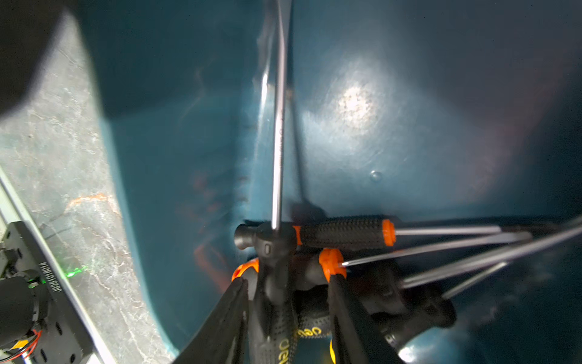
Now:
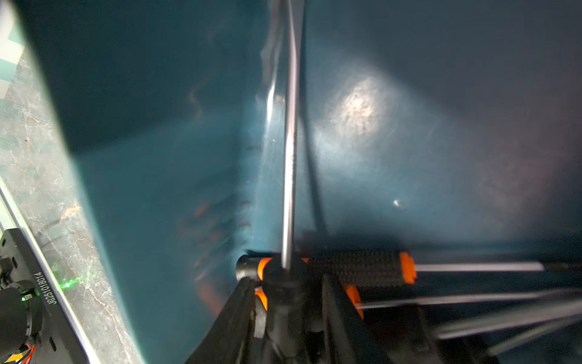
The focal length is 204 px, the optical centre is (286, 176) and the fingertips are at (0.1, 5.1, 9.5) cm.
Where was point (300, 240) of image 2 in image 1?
[290, 211]
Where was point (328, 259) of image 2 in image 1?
[315, 226]
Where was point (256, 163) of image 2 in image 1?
[253, 142]
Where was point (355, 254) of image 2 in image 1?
[340, 220]
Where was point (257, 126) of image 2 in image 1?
[253, 106]
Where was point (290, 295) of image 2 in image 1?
[278, 250]
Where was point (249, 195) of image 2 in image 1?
[246, 172]
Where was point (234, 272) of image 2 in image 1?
[233, 242]
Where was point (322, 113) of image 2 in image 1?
[309, 95]
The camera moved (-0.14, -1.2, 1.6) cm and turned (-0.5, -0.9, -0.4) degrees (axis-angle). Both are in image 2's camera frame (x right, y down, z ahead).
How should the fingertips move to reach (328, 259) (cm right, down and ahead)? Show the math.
In image 1: (315, 226)
Lens distortion: small
With the camera's turn undone = (315, 226) rotated by (0.5, 0.9, 0.4) degrees = (318, 224)
Shift in y = 224 - 259 = -35 px
Pixels from centre = 224 - 176 = 48 px
Depth = (focal length * move down - pixels from centre * move ahead) / shift = (204 * (-1.2) - 48 * 1.6) / (-35) = (-244.8 - 76.8) / (-35) = -321.6 / (-35) = 9.2 cm
Right of the camera ≈ 1.9 cm
Down from the camera ≈ 3.5 cm
From the fingertips = (right, down, depth) - fingertips = (1.9, 3.5, 9.2) - (0.1, 5.1, 9.5) = (1.8, -1.6, -0.3) cm
Between the fingers? maybe
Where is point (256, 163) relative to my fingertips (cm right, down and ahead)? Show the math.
In image 1: (253, 142)
Lens distortion: small, but non-square pixels can throw off triangulation
Depth ≈ 9.4 cm
Right of the camera = (x - centre x) * depth / focal length = (256 - 286) * 9.4 / 204 = -1.4 cm
Down from the camera = (y - centre y) * depth / focal length = (163 - 176) * 9.4 / 204 = -0.6 cm
From the fingertips = (right, down, depth) - fingertips = (-1.4, -0.6, 9.4) - (0.1, 5.1, 9.5) = (-1.5, -5.7, -0.1) cm
Between the fingers? no
